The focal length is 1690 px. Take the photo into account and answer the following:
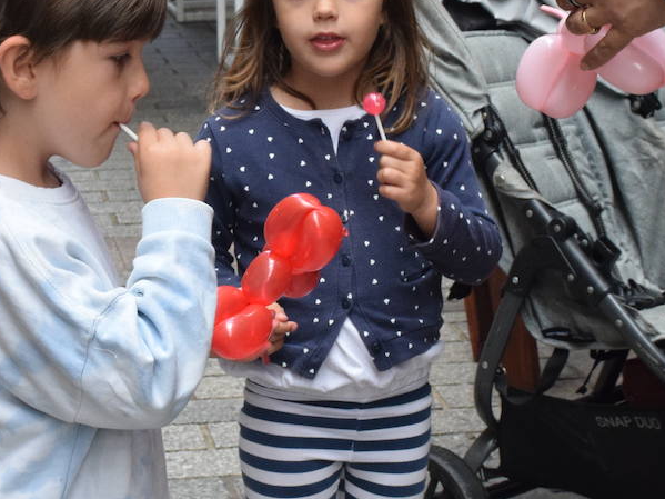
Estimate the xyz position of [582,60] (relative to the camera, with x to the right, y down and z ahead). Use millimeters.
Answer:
(375, -284, 2577)

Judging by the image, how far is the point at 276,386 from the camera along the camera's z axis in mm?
2595

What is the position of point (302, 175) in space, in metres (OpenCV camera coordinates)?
(-0.05, -0.11, 2.61)

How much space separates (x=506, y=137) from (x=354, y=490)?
3.44ft

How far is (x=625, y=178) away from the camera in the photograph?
3.80m

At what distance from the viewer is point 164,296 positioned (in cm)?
196

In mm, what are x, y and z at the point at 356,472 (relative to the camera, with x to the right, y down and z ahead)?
(38, 347, 2639)

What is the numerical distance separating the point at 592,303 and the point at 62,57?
148 cm

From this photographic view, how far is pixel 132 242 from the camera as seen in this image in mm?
5977

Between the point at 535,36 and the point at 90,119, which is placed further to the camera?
the point at 535,36

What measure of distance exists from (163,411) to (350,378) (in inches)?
25.3

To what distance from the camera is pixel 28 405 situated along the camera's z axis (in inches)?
79.5

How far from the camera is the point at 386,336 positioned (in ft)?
8.48

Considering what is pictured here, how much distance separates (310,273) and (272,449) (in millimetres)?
379

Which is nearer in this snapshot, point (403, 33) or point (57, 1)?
point (57, 1)

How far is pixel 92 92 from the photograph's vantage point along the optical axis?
6.64 ft

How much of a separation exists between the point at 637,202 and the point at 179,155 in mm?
1947

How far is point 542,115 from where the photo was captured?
12.3 feet

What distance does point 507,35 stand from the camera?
3776 mm

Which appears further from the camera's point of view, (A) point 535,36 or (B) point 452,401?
(B) point 452,401

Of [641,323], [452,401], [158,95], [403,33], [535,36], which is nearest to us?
[403,33]

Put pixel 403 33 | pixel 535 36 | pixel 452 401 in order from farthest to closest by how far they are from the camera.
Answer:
pixel 452 401 > pixel 535 36 > pixel 403 33

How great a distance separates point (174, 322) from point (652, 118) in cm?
216
